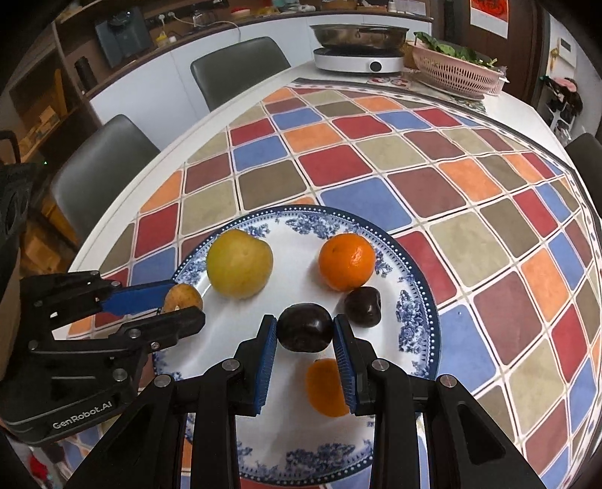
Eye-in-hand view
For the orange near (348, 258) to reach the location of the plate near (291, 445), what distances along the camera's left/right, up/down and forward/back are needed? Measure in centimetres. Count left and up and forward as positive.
+3.5, -11.8, -3.1
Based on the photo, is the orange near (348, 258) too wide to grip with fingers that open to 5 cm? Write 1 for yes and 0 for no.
0
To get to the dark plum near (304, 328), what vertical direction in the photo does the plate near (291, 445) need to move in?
up
